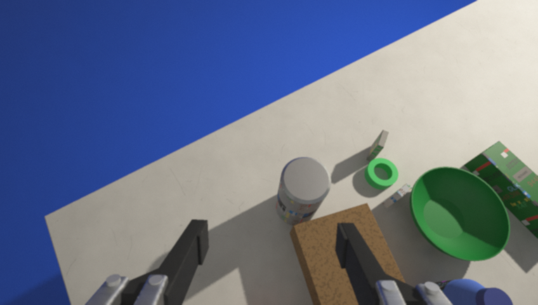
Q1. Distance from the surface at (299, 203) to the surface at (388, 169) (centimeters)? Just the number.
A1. 22.7

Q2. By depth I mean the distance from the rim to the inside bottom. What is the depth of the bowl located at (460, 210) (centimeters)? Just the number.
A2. 4.2

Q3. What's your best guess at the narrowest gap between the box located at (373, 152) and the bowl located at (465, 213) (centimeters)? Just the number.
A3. 7.1

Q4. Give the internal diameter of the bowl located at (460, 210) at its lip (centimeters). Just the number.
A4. 14.3

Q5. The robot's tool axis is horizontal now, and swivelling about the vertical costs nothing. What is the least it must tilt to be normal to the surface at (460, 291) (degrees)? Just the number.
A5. 26

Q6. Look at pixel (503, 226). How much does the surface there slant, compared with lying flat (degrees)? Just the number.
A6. 75

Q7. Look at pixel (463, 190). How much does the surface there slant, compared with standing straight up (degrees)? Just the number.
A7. 50

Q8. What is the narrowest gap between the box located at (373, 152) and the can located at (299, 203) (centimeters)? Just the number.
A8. 12.6

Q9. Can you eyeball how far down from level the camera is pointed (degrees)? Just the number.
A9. 62

